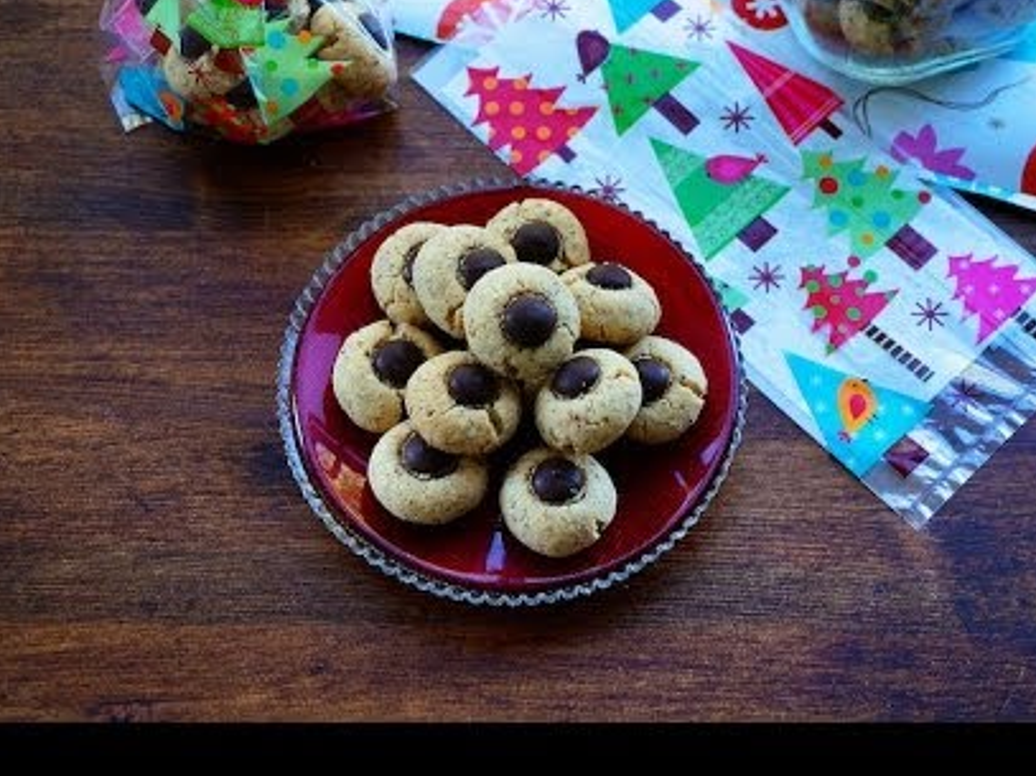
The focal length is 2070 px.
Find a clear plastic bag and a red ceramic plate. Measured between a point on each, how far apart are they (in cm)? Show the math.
Clear plastic bag: at (245, 29), depth ≈ 78.2 cm
Red ceramic plate: at (482, 533), depth ≈ 71.6 cm
Offset in the image plane ≈ 20.5 cm
Depth offset = 78.2 − 71.6 = 6.6 cm
Total distance = √(offset in the image plane² + depth offset²) = √(20.5² + 6.6²) = 21.5 cm
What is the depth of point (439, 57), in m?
0.852
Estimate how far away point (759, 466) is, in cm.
75.5
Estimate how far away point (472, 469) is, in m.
0.711
